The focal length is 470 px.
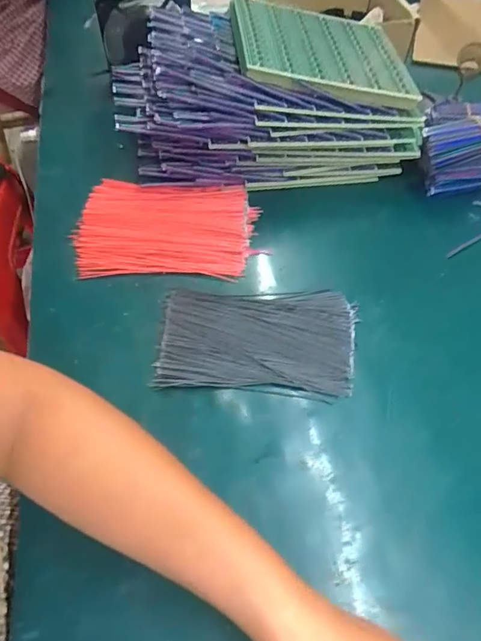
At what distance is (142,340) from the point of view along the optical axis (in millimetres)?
455

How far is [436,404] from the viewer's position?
433 millimetres

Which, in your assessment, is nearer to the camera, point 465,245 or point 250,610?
point 250,610

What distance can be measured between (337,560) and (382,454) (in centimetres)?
9.5

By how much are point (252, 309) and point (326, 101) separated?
0.233 metres

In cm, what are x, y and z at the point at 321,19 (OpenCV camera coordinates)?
(9.9, -36.5, 57.3)

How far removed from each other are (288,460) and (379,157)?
14.47 inches

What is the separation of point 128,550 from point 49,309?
267mm

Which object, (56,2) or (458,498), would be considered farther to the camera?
(56,2)

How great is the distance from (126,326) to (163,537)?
0.232m

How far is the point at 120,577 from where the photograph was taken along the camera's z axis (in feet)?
1.135

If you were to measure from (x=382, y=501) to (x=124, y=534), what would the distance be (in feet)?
0.690

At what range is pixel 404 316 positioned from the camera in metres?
0.483

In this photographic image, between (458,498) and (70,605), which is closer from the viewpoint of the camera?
(70,605)

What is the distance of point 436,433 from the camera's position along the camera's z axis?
0.418m

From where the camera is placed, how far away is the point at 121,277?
494 millimetres

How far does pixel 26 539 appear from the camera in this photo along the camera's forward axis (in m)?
0.356

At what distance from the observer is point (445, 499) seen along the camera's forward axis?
0.387 m

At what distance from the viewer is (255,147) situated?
1.707 ft

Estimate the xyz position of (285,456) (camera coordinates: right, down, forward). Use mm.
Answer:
(38, 115, 400)

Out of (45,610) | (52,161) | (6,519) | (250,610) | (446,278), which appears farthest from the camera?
(52,161)

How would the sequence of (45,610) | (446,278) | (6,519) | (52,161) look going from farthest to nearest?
(52,161) > (446,278) > (6,519) > (45,610)

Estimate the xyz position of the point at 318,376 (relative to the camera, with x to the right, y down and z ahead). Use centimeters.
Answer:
(7.2, 5.1, 43.6)
